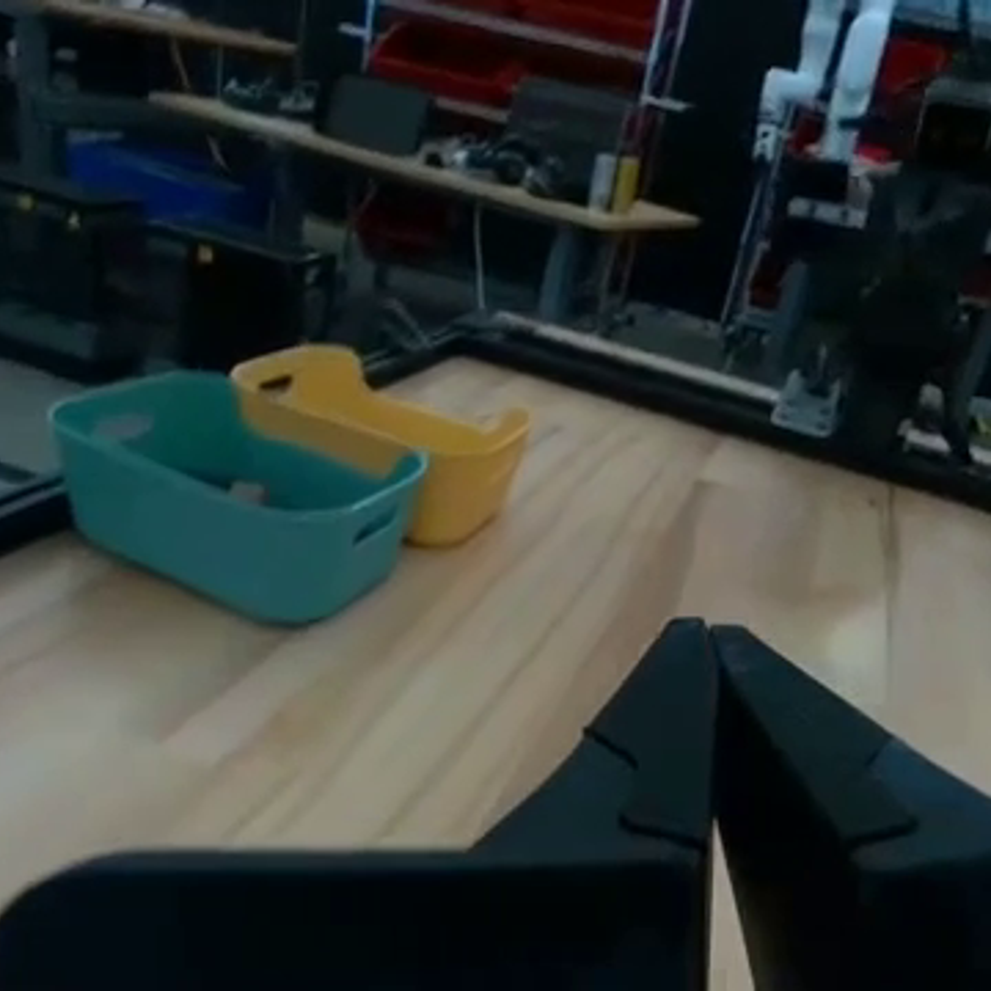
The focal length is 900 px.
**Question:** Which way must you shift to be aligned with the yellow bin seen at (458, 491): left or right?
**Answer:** left

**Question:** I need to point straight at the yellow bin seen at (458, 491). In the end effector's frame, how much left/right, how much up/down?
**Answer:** left: 0.097 m, down: 0.095 m

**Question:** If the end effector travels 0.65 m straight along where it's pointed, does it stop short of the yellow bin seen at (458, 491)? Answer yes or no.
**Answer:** no

